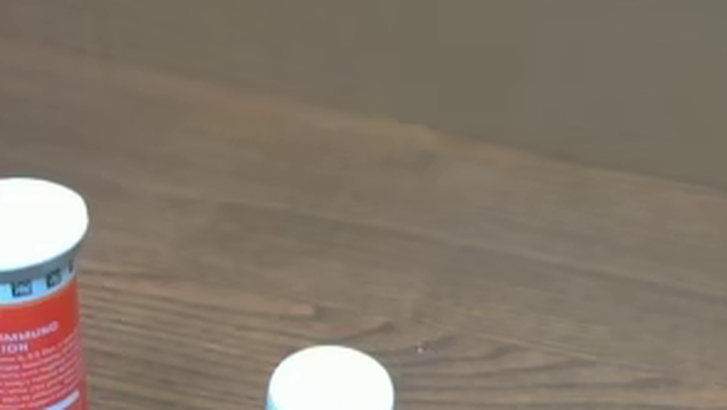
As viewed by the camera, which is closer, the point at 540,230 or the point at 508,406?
the point at 508,406

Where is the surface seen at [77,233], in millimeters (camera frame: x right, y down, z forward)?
(-63, 7, 199)

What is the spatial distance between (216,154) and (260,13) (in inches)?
4.85

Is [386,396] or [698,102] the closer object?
[386,396]

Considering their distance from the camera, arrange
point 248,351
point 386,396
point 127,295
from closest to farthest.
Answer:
1. point 386,396
2. point 248,351
3. point 127,295

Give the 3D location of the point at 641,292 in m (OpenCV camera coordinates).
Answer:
(0.162, 0.051, 0.448)

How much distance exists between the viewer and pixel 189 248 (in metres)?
0.443

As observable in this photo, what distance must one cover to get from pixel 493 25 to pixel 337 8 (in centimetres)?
11.0

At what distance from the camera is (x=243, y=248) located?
0.448m

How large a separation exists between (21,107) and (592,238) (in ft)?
1.223

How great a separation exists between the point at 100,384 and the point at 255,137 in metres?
0.254

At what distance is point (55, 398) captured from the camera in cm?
21.2

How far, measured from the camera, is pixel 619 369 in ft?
1.264

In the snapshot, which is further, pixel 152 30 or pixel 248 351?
pixel 152 30

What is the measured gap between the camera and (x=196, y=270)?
1.393 feet

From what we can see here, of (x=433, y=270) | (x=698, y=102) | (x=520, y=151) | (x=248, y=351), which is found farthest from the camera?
(x=520, y=151)

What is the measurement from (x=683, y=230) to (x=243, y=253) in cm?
29.0

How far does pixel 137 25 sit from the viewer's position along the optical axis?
63.0cm

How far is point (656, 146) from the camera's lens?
58.0cm

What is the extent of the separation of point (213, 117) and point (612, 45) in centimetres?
28.2

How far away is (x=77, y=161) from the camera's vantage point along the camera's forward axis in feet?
1.672

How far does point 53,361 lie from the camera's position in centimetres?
20.6

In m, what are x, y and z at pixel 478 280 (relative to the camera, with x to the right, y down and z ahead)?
(0.065, 0.042, 0.444)
